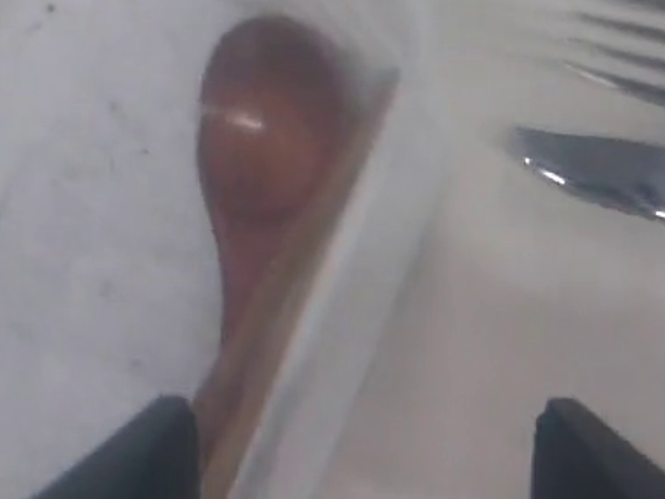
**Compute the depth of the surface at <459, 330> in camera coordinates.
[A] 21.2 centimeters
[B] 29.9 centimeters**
[A]

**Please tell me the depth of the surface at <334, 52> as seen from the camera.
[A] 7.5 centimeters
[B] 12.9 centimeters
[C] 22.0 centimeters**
[C]

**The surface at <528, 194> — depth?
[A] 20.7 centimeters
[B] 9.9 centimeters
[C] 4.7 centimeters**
[A]

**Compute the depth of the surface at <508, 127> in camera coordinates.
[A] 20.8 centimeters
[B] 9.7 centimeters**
[A]

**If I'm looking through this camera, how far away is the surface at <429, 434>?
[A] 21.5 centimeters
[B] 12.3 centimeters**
[A]

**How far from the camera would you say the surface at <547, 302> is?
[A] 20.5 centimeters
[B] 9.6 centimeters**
[A]

